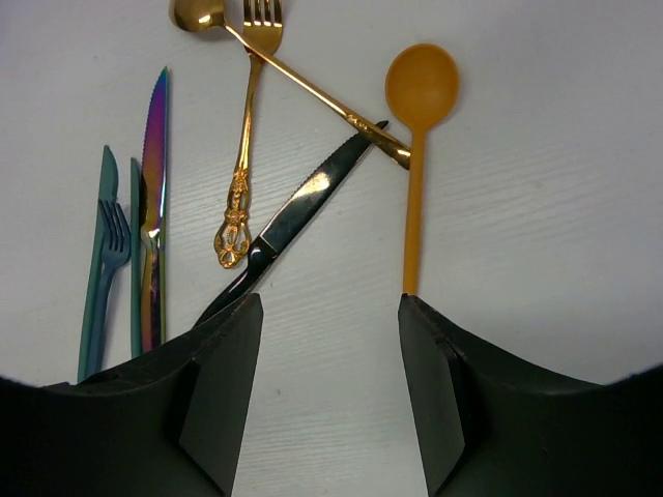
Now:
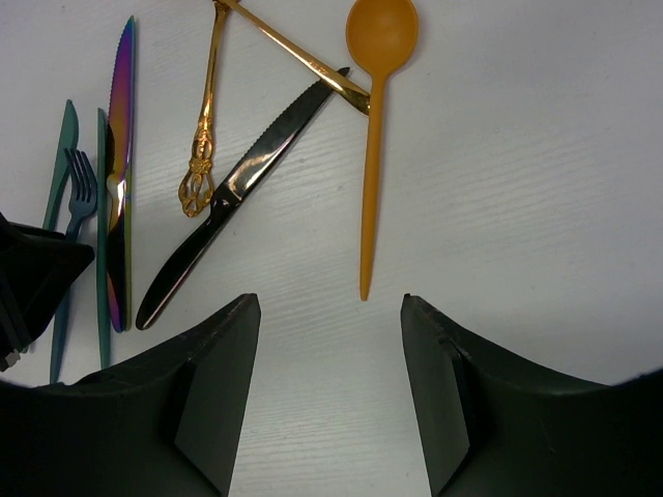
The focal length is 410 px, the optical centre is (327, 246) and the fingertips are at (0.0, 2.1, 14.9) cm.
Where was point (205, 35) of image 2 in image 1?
[240, 86]
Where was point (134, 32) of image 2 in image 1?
[167, 83]
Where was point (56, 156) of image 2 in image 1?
[97, 208]
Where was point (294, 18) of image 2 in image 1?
[331, 70]
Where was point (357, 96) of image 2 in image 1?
[397, 149]
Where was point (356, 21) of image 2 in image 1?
[396, 77]
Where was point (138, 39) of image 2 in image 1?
[171, 90]
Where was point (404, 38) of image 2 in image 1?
[445, 94]
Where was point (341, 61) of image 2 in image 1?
[380, 114]
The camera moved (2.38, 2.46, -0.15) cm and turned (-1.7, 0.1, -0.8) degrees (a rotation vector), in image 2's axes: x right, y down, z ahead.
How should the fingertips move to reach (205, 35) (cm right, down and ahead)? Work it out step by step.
Match in image 1: (240, 86)
Lens distortion: small
Without the rotation = (240, 86) rotated by (1.7, -0.1, 0.8) degrees = (241, 71)
Shift in x = 241 - 205 = 36 px
Pixels from centre = 241 - 327 = -86 px
Depth = (focal length * move right - pixels from centre * move ahead) / shift = (410 * 2.38 - (-86) * (-0.15)) / 36 = (975.8 - 12.9) / 36 = 962.9 / 36 = 26.7 cm
Right of the camera ~ -8.1 cm
Down from the camera ~ -13.9 cm
From the fingertips = (right, down, depth) - fingertips = (-8.1, -13.9, 26.7) - (0.0, 2.1, 14.9) = (-8.1, -16.0, 11.8) cm
Is that point where the fingertips would close? no
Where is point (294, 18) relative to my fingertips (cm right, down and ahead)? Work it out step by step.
Match in image 1: (331, 70)
Lens distortion: small
Without the rotation = (331, 70) rotated by (1.7, -0.1, 0.8) degrees = (333, 55)
Shift in x = 333 - 294 = 39 px
Pixels from centre = 333 - 327 = 6 px
Depth = (focal length * move right - pixels from centre * move ahead) / shift = (410 * 2.38 - 6 * (-0.15)) / 39 = (975.8 - (-0.9)) / 39 = 976.7 / 39 = 25.0 cm
Right of the camera ~ -2.1 cm
Down from the camera ~ -14.1 cm
From the fingertips = (right, down, depth) - fingertips = (-2.1, -14.1, 25.0) - (0.0, 2.1, 14.9) = (-2.1, -16.2, 10.1) cm
Is that point where the fingertips would close? no
